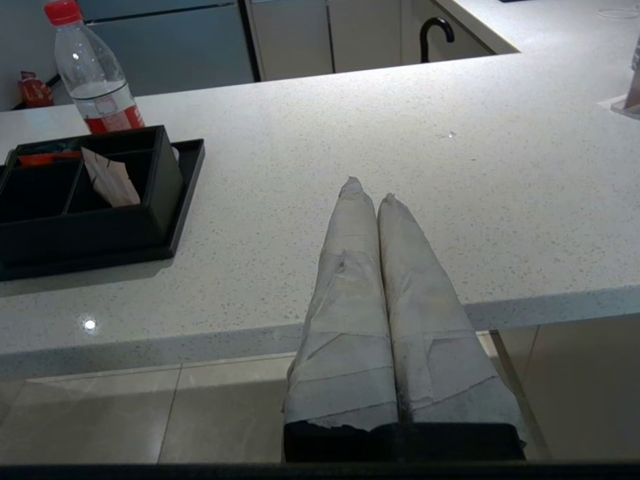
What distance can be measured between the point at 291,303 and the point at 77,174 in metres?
0.261

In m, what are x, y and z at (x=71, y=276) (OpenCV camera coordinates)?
(-0.246, 0.036, 0.434)

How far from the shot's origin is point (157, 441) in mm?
1181

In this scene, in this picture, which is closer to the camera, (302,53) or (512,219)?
(512,219)

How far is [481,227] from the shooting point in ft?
1.322

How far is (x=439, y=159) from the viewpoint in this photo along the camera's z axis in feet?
1.660

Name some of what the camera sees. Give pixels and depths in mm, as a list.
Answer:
- tray [184,192]: 509 mm

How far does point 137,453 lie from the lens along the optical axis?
1163 millimetres

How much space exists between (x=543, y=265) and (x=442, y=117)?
302 mm

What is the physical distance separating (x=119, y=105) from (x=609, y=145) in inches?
22.66

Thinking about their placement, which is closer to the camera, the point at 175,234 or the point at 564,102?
the point at 175,234

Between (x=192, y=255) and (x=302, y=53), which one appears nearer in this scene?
(x=192, y=255)

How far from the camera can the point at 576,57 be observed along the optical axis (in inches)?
27.48

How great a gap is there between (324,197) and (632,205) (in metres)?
0.307

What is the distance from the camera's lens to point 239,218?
0.470m

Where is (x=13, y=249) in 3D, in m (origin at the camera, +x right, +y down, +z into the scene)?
(-0.298, 0.010, 0.428)

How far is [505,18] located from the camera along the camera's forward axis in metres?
0.908

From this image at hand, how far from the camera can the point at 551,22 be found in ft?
2.796
